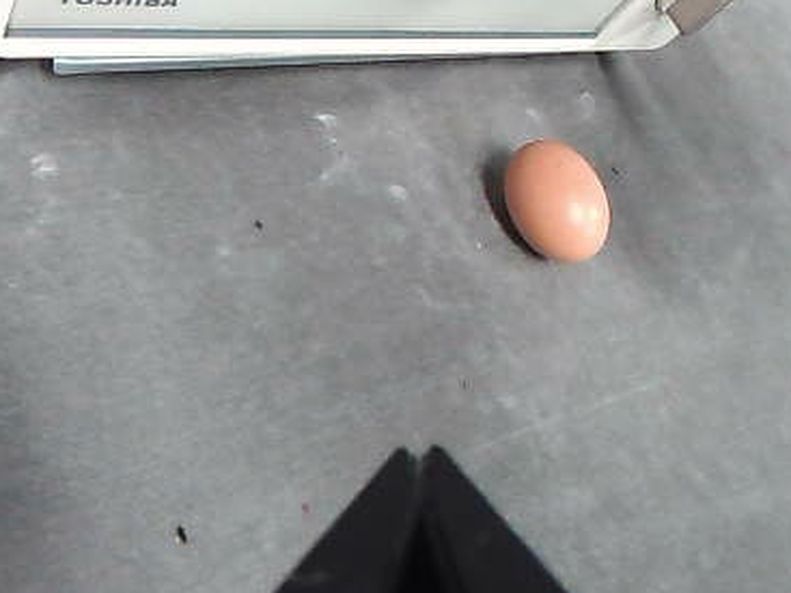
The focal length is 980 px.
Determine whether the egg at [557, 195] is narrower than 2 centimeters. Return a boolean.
false
